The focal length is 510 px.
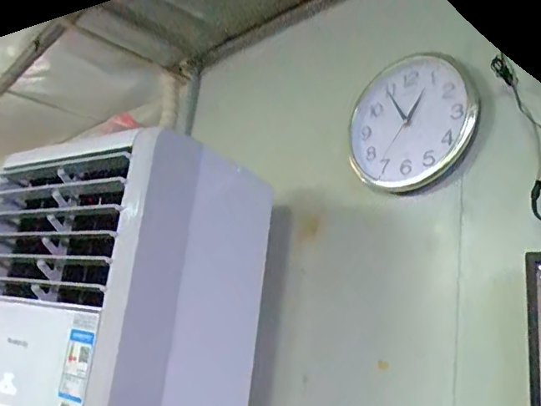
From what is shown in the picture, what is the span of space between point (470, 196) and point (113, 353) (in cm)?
68.6

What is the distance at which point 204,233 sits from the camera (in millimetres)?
1032

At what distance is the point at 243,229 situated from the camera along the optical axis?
1.136 m

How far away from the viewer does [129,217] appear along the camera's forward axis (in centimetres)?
90.4

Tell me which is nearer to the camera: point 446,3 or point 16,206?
point 16,206

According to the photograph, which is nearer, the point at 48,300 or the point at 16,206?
the point at 48,300

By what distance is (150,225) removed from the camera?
92.7 cm

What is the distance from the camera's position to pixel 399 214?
3.565 feet

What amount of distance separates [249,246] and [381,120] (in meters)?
0.399

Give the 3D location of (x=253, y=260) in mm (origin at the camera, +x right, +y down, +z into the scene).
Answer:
(-39, 131, 1160)

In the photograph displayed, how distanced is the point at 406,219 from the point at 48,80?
1.229 m

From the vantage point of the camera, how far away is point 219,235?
107.6 cm

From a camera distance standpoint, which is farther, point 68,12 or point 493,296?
point 68,12

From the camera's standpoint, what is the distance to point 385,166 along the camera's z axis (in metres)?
1.041

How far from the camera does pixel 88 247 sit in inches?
39.50

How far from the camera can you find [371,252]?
3.851 ft

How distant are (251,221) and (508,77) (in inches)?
23.43

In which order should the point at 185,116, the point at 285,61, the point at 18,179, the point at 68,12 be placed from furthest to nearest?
the point at 185,116 > the point at 285,61 > the point at 68,12 > the point at 18,179

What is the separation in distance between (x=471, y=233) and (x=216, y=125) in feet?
2.648

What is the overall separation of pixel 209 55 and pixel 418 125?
0.691 m

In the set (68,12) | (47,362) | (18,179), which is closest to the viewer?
(47,362)

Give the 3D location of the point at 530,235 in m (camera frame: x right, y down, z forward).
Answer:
(0.418, 0.053, 0.815)

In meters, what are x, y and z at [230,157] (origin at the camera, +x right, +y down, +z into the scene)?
(-0.116, -0.133, 1.485)
